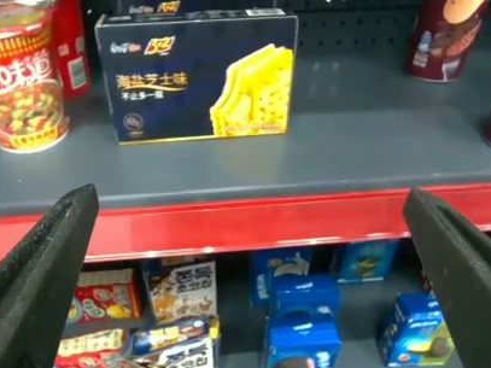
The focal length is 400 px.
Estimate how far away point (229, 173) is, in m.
0.326
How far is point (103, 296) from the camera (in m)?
0.665
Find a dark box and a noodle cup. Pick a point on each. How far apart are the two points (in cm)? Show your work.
Dark box: pixel (194, 72), depth ≈ 32.6 cm
Noodle cup: pixel (9, 66), depth ≈ 30.0 cm
Offset across the image ≈ 14.0 cm
Depth offset = 32.6 − 30.0 = 2.6 cm
Total distance = √(offset across the image² + depth offset²) = √(14.0² + 2.6²) = 14.2 cm
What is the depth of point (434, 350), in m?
0.627
